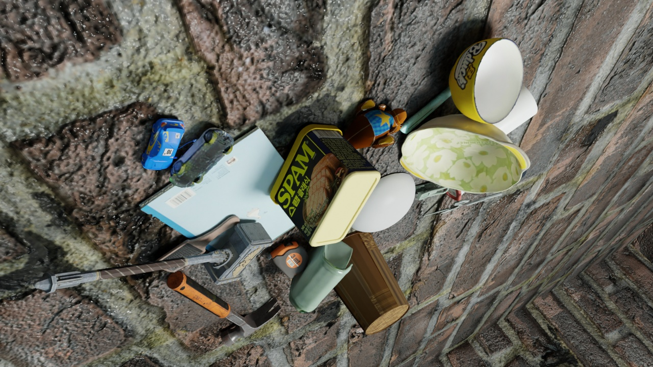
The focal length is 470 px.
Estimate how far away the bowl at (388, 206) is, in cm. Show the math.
Opposite edges: (406, 173), (369, 232)
Physical size across the line of sight ≈ 13.1 cm
Size in pixels = sqrt((406 - 369)^2 + (232 - 173)^2) = 70 px
Depth = focal length * physical size / size in pixels = 470 * 13.1 / 70 = 88.0 cm
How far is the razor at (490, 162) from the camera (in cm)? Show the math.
Opposite edges: (483, 135), (483, 193)
Physical size across the line of sight ≈ 11.2 cm
Size in pixels = 193 - 135 = 58 px
Depth = focal length * physical size / size in pixels = 470 * 11.2 / 58 = 90.8 cm
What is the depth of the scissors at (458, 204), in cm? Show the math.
Opposite edges: (424, 214), (502, 192)
Physical size across the line of sight ≈ 17.3 cm
Size in pixels = sqrt((502 - 424)^2 + (214 - 192)^2) = 81 px
Depth = focal length * physical size / size in pixels = 470 * 17.3 / 81 = 100.4 cm
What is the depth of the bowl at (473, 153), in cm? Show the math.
Opposite edges: (407, 135), (523, 174)
Physical size across the line of sight ≈ 19.7 cm
Size in pixels = sqrt((523 - 407)^2 + (174 - 135)^2) = 122 px
Depth = focal length * physical size / size in pixels = 470 * 19.7 / 122 = 75.9 cm
